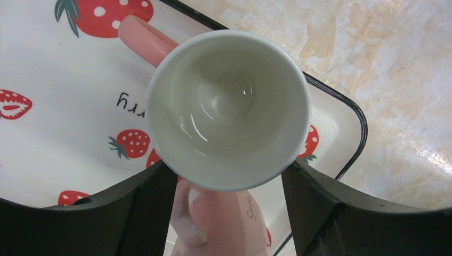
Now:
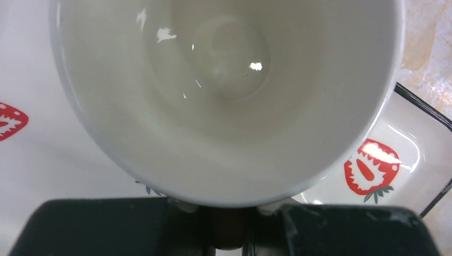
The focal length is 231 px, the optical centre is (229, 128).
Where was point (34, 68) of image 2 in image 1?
[32, 67]
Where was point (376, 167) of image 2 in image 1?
hidden
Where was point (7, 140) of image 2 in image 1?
[21, 118]
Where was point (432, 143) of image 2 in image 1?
[346, 119]
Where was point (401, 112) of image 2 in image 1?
[313, 92]
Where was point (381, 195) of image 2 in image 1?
[307, 162]
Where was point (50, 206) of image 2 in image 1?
on the gripper
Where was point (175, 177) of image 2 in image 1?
moved
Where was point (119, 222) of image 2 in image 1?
on the gripper
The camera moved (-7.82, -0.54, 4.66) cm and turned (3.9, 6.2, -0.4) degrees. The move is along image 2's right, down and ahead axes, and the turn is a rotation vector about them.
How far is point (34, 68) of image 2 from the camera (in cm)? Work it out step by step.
In image 1: (32, 67)
Lens distortion: small
Without the rotation = (32, 67) rotated by (-3.9, -6.2, 0.4) degrees = (-11, 76)
Parallax in x = -11 - 34 = -45 px
Pixels from centre = -11 - 229 = -240 px
Depth = (focal length × move right - pixels from centre × move ahead) / parallax = (231 × (-7.82) - (-240) × 4.66) / (-45) = (-1806.42 - (-1118.4)) / (-45) = -688.02 / (-45) = 15.3 cm
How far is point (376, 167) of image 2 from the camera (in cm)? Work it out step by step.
In image 1: hidden, so can't triangulate
Depth ≈ 18.9 cm
